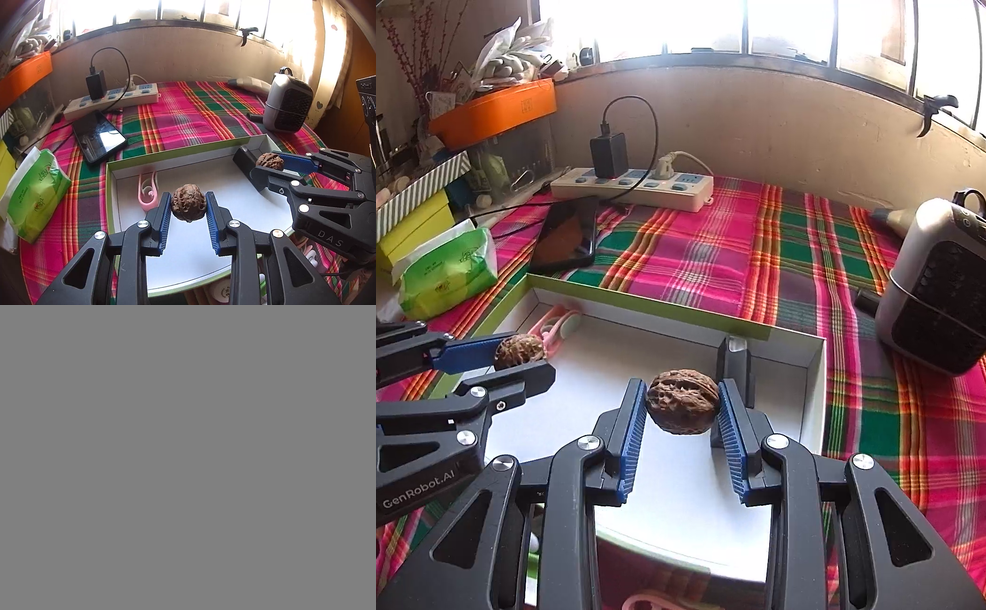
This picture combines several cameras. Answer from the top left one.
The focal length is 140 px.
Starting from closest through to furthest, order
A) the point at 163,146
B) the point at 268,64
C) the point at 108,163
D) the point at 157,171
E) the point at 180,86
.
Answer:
1. the point at 108,163
2. the point at 157,171
3. the point at 163,146
4. the point at 180,86
5. the point at 268,64

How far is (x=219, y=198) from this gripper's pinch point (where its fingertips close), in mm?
59

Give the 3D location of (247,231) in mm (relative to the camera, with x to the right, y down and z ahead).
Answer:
(33, 40, 69)

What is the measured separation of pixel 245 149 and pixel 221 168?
4.5 cm

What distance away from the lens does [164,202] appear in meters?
0.103

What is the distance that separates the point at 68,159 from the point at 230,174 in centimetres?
26.9

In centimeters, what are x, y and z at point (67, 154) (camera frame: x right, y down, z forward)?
(-22.2, -1.0, 19.7)

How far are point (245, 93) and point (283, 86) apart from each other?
233mm

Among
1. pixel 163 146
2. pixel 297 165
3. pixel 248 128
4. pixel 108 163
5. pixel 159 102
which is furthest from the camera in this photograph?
pixel 159 102

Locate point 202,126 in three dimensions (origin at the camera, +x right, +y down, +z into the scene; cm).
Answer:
(2.6, -6.2, 26.4)

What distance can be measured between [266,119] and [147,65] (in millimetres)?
385

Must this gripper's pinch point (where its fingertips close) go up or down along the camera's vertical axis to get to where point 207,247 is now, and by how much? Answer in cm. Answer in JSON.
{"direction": "down", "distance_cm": 5.8}

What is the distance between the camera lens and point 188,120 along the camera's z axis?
0.272 m

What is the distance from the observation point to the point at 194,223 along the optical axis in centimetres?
15.0

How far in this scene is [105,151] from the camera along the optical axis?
0.197m

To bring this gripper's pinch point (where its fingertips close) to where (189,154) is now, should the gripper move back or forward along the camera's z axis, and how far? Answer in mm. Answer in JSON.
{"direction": "forward", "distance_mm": 57}

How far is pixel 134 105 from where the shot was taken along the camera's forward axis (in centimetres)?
30.3

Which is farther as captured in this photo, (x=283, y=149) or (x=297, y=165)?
(x=283, y=149)

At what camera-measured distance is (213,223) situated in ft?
0.273

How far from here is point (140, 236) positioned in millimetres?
68

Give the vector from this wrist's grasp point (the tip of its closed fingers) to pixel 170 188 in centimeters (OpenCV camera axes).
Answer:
(-2.2, 0.2, 4.5)

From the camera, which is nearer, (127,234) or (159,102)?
(127,234)

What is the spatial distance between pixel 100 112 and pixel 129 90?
0.090 meters

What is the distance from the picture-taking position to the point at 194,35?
0.340m

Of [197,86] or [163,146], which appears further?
[197,86]

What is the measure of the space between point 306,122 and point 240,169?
441 millimetres

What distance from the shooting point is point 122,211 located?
0.150 m
